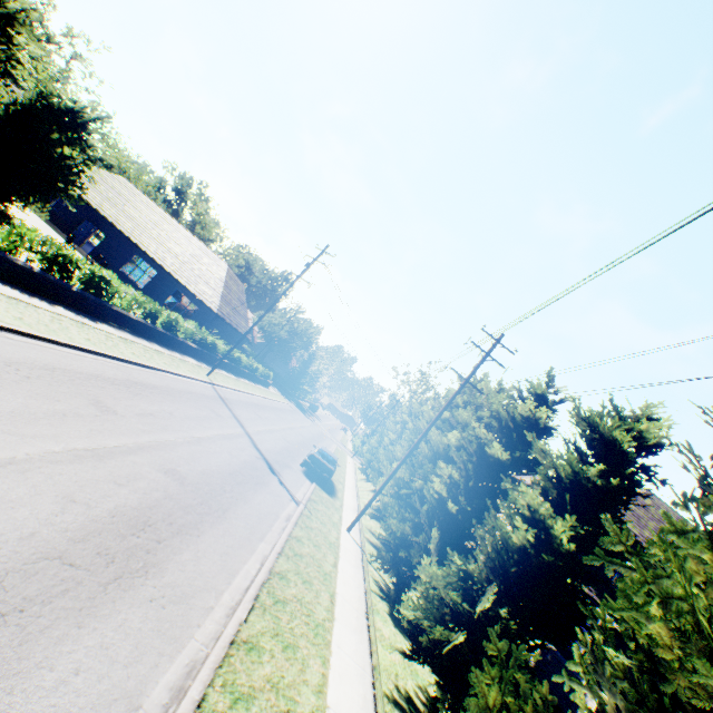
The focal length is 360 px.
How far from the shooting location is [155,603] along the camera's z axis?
534 centimetres

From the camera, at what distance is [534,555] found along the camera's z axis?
795 centimetres

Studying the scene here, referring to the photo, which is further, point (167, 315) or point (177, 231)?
point (177, 231)

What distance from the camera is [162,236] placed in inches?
1334

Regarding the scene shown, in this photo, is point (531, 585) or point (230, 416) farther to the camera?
point (230, 416)

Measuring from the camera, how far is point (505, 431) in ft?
45.7

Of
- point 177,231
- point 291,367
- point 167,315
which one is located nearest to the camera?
point 167,315

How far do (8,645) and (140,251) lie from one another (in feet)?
111

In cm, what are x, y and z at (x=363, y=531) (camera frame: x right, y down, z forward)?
(38, 915, 1859)

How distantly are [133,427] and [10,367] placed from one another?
2.92 meters

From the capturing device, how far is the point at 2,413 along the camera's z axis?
251 inches

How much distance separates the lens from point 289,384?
66.4 m

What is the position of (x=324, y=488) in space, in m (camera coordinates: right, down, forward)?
(-1.80, 7.47, 20.17)

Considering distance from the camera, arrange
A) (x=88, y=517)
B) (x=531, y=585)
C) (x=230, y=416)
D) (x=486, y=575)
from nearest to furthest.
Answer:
(x=88, y=517) → (x=531, y=585) → (x=486, y=575) → (x=230, y=416)

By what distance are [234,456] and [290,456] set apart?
25.9ft

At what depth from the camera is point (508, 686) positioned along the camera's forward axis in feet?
14.9

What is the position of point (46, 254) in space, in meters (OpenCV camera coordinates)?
(-11.38, -3.74, 13.07)

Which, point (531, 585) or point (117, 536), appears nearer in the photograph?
point (117, 536)

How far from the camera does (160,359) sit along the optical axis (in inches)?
703

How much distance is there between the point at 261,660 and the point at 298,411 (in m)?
46.1

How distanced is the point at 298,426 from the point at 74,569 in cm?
3229

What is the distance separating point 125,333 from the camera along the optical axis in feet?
55.9

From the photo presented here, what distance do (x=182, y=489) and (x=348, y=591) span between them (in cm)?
576
